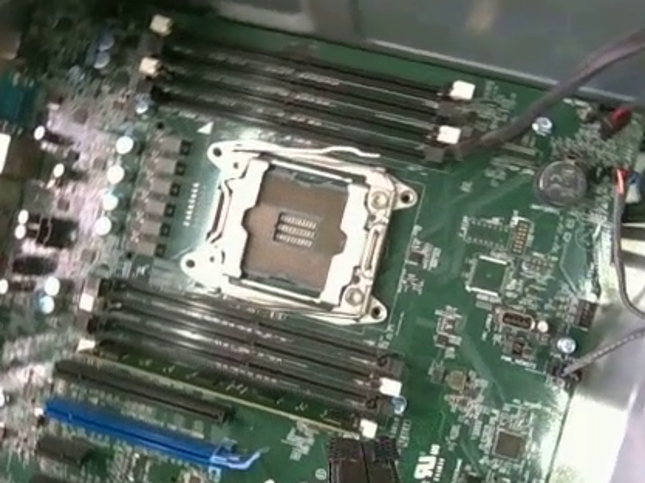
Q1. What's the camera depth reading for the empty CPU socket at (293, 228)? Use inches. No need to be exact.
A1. about 12 inches

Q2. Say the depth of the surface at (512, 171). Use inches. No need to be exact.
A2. about 11 inches

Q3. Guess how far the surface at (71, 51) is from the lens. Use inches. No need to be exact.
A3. about 12 inches

